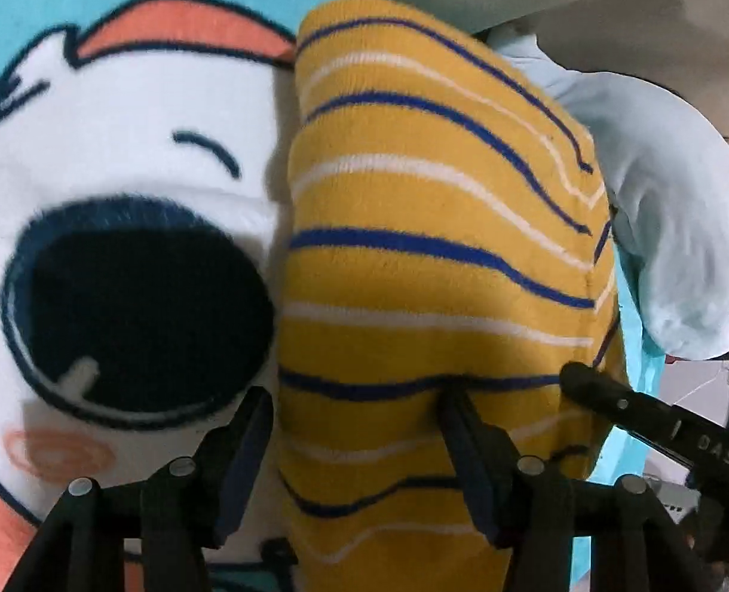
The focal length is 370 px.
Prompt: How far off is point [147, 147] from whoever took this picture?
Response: roughly 4.8 in

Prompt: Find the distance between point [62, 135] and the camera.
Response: roughly 4.0 in

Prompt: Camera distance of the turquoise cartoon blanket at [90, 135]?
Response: roughly 4.3 in

